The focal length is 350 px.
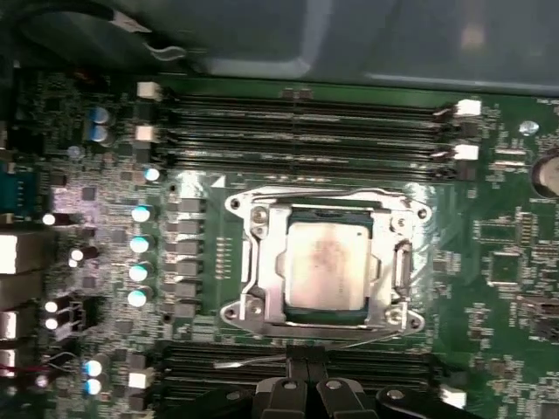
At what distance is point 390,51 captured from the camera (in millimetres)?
141

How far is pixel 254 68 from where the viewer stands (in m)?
0.17

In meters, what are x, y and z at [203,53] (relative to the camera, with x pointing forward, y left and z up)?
(0.159, 0.035, 0.075)

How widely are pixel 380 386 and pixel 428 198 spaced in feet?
0.32

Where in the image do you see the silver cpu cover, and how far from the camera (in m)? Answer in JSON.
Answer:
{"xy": [261, 261], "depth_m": 0.169}

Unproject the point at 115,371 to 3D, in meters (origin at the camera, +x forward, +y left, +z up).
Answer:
(0.175, 0.083, -0.080)

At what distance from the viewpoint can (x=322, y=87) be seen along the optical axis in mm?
172

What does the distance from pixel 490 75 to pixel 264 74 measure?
10.6 cm

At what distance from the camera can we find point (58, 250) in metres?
0.17

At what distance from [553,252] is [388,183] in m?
0.09

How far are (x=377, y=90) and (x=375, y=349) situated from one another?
13.1 centimetres

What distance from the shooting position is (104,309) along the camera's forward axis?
0.17 metres

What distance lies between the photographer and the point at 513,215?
0.573ft

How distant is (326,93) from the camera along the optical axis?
17.2cm

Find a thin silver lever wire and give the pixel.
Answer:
(244, 361)

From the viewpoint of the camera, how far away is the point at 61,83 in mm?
173
